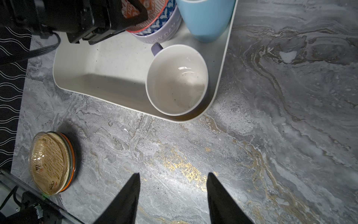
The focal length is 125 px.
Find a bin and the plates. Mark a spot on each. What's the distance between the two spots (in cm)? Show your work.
Bin: at (108, 62), depth ≈ 32.9 cm
Plates: at (50, 163), depth ≈ 34.8 cm
Offset across the image ≈ 30.8 cm
Depth offset = 34.8 − 32.9 = 1.9 cm
Straight-line distance = √(offset across the image² + depth offset²) = √(30.8² + 1.9²) = 30.9 cm
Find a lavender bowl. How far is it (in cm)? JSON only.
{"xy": [160, 33], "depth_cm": 21.2}
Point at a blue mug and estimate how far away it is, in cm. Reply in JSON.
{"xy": [205, 19], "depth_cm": 16.6}
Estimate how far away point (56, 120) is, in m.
0.40
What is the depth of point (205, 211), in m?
0.22
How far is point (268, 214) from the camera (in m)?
0.19
